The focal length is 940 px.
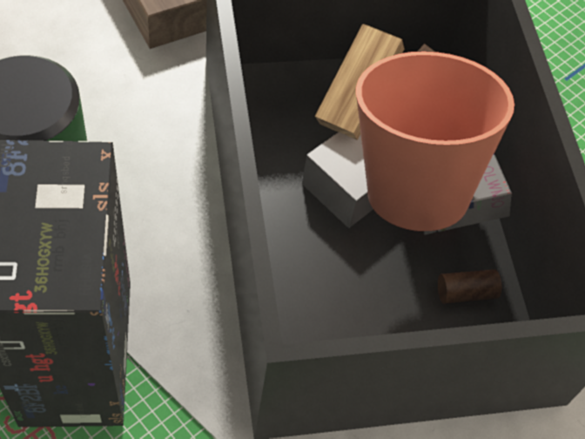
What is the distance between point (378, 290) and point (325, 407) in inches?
4.53

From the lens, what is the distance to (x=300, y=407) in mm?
529

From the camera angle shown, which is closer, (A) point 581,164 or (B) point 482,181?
(A) point 581,164

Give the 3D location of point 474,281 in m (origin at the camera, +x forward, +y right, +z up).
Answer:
(0.613, 0.118, -0.040)

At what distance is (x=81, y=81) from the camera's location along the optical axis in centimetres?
69.8

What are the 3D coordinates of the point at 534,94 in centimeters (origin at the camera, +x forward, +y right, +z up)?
(58.9, 15.1, 7.8)

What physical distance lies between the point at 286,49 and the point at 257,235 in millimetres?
248

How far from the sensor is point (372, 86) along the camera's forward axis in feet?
1.792

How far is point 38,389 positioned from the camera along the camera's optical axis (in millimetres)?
509

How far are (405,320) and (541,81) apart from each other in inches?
6.84

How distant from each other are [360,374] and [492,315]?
15.9 centimetres

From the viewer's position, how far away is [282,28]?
689 mm

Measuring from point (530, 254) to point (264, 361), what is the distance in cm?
22.2

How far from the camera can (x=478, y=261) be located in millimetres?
644

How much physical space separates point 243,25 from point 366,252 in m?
0.188

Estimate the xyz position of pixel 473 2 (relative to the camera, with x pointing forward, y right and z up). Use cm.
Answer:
(68.2, 13.1, 15.7)

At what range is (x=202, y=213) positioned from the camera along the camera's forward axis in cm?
64.8

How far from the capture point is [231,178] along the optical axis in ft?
1.897

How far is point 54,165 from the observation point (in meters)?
0.470
